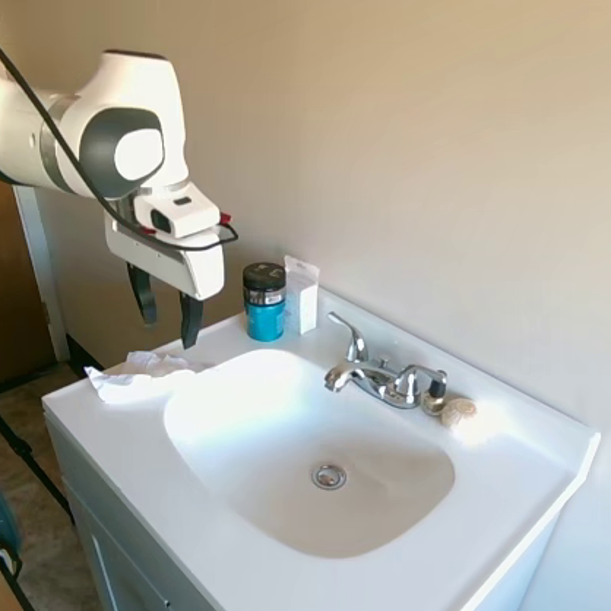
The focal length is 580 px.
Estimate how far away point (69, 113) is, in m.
0.529
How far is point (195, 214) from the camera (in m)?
0.641
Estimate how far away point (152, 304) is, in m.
0.801
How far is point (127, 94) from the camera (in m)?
0.559
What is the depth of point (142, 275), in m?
0.768
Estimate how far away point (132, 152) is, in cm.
55.1
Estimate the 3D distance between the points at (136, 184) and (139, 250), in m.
0.165
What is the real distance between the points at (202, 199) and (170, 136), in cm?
7.7
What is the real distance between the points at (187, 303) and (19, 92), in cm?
27.8
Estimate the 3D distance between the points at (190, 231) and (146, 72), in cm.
16.1
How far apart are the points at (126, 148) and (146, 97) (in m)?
0.073
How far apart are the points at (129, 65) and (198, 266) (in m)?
0.210
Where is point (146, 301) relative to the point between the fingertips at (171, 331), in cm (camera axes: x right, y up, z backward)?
-3.4, 4.0, 0.2
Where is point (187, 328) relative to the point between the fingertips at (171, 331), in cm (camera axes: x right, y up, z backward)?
3.3, 0.2, 5.4
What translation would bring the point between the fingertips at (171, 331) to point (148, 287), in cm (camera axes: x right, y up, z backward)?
-2.9, 5.9, 1.0
